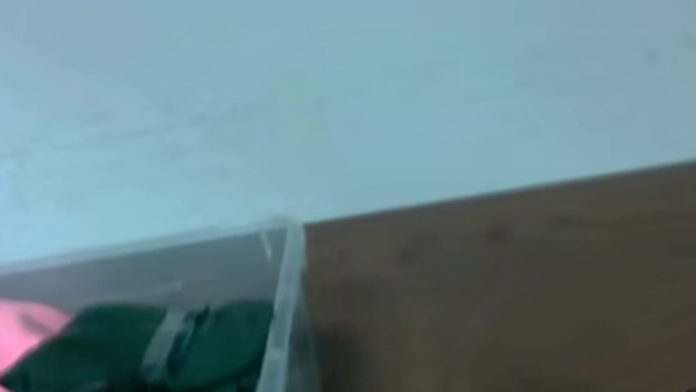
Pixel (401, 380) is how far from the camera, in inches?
16.4 in
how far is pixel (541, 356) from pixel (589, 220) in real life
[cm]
18.8 cm
